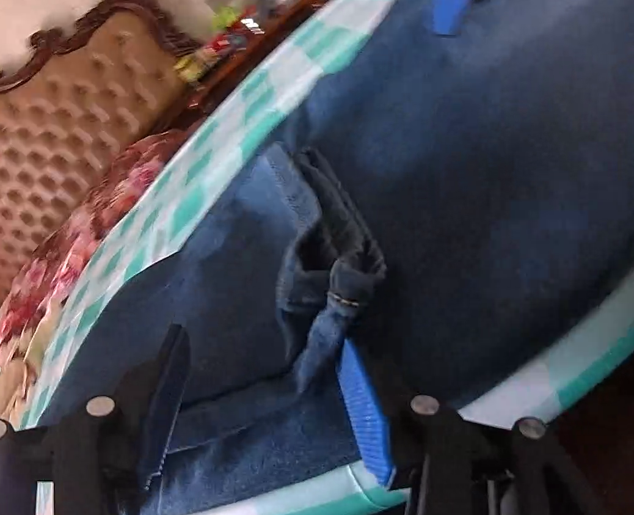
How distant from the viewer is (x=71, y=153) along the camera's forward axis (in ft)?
4.537

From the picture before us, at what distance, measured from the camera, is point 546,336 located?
91mm

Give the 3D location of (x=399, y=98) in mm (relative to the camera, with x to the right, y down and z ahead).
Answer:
(48, -87, 193)

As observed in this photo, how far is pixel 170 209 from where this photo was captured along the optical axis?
1.452 feet

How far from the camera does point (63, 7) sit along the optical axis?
1.047 meters

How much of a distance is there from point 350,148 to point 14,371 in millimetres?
1005

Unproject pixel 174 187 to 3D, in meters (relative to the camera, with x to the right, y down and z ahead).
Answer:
(-0.199, -0.099, 0.499)

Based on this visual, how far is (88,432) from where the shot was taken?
0.059m

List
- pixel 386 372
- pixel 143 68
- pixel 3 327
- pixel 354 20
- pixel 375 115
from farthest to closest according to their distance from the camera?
pixel 143 68 > pixel 3 327 > pixel 354 20 > pixel 375 115 > pixel 386 372

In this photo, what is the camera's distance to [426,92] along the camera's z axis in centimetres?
17.8

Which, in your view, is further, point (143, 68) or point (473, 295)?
point (143, 68)

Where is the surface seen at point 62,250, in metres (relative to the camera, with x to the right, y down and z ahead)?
(-1.029, -0.017, 1.284)

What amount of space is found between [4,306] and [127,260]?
1.506 metres

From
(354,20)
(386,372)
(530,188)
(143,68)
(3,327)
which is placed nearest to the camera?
(386,372)

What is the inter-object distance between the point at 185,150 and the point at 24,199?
1.465 meters

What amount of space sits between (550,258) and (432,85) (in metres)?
0.120

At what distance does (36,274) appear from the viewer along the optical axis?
1335mm

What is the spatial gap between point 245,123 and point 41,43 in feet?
4.705

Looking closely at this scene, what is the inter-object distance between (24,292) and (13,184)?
0.580 metres

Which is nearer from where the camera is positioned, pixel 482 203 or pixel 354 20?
pixel 482 203

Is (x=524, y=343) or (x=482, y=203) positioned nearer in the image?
(x=524, y=343)

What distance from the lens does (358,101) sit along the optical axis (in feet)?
0.727

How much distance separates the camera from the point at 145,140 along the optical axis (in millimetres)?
1270
